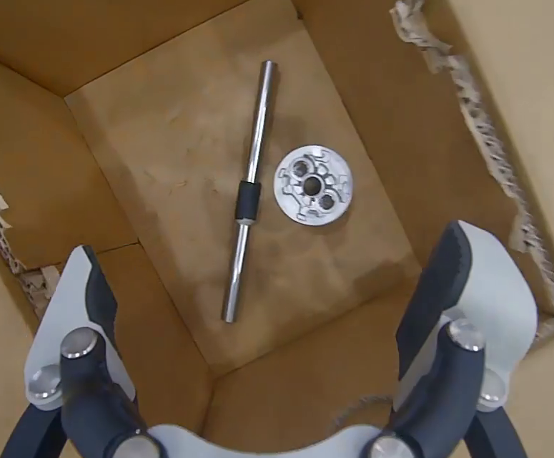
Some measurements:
- 3D distance between the surface at (x=190, y=330) and the thin metal rod located at (x=250, y=190): 137mm.
- the round metal disc located at (x=314, y=188) distance from lens: 278mm.
- true distance the round metal disc located at (x=314, y=188) to the surface at (x=319, y=266): 77mm.
